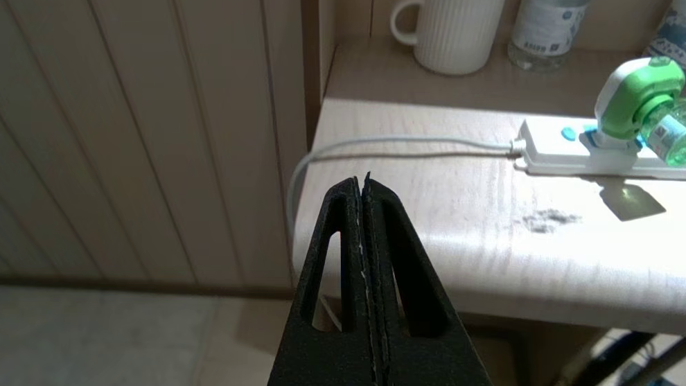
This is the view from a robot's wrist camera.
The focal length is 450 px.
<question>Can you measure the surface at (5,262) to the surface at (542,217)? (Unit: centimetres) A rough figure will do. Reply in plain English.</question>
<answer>The straight-line distance between the surface at (5,262) and the surface at (542,217) is 143 centimetres.</answer>
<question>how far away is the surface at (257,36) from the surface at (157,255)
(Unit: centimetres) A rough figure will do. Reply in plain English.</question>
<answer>The surface at (257,36) lies at a distance from the surface at (157,255) of about 71 centimetres.</answer>
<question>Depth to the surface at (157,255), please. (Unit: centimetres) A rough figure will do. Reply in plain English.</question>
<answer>The surface at (157,255) appears at a camera distance of 116 centimetres.</answer>
